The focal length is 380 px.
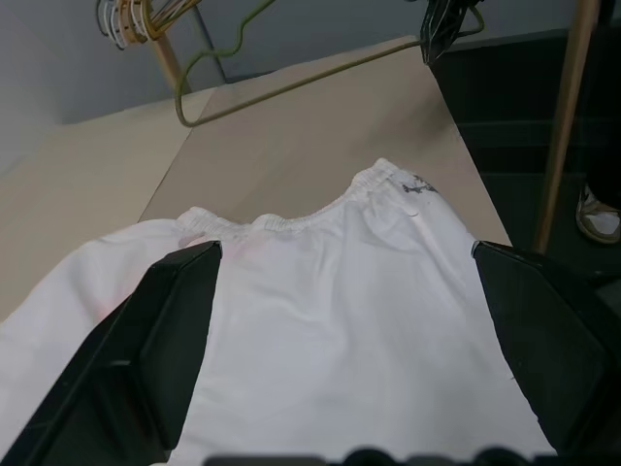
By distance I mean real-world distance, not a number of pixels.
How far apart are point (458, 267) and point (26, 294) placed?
424 mm

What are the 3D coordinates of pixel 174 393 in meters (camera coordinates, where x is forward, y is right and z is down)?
(0.071, -0.025, 0.030)

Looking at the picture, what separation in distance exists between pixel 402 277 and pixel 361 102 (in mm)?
350

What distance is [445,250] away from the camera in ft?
0.89

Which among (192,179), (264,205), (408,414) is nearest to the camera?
(408,414)

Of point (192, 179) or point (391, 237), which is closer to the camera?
point (391, 237)

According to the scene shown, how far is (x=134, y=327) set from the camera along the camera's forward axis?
0.212 ft

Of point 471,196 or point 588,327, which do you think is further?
point 471,196

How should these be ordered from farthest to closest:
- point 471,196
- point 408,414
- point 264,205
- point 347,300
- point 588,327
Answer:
point 264,205
point 471,196
point 347,300
point 408,414
point 588,327

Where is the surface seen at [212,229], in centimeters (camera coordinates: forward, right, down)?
(36.9, -9.4, -0.3)

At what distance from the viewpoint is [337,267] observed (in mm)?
281

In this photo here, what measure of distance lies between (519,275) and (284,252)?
233 mm

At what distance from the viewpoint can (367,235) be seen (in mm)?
283

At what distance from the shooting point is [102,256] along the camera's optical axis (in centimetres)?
34.6

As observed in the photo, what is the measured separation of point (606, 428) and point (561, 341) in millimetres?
15

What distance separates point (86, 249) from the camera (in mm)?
354

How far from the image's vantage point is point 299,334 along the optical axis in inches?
10.44

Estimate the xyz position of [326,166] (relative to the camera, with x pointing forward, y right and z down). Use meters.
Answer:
(0.430, 0.019, -0.075)

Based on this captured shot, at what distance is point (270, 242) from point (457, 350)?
6.44 inches

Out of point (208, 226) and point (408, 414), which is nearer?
point (408, 414)

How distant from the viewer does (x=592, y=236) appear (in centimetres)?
113.2

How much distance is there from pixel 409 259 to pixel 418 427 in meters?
0.10

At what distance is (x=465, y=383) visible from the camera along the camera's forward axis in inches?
8.17
